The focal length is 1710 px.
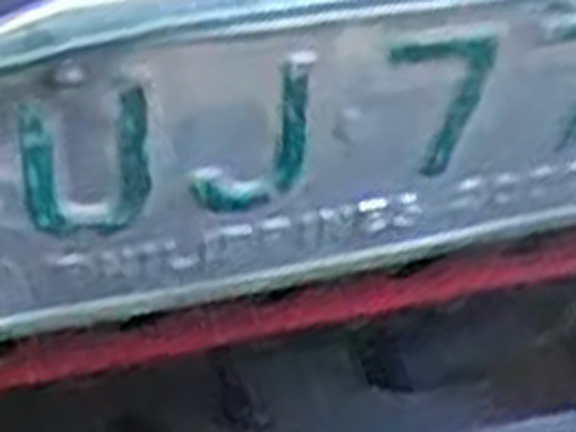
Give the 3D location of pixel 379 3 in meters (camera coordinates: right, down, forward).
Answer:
(0.033, -0.076, 0.607)

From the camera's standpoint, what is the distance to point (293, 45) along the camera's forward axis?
0.60 meters

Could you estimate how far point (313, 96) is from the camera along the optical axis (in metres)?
0.62

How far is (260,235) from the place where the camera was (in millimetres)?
666

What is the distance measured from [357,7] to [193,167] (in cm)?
8.5

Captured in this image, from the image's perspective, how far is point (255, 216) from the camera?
65.6 cm

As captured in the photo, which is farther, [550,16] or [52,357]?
[52,357]

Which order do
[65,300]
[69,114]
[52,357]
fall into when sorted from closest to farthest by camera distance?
[69,114] < [65,300] < [52,357]

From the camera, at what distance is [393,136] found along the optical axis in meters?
0.64

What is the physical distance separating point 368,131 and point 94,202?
0.10 metres

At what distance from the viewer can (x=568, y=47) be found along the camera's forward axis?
0.63m

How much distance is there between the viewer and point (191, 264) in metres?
0.67

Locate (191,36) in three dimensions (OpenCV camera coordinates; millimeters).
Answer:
(-33, -62, 598)

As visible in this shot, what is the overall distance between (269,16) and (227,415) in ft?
3.54

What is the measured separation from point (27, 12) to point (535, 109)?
193 millimetres

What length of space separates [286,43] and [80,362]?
0.46 meters

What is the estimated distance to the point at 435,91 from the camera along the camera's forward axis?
62.9 centimetres

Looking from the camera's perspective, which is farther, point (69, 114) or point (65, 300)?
point (65, 300)

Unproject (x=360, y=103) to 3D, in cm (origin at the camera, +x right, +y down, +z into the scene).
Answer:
(2.6, -4.1, 62.2)

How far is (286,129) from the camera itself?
0.63m

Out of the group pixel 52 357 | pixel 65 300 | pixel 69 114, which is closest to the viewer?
pixel 69 114

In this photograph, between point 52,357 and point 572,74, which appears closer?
point 572,74
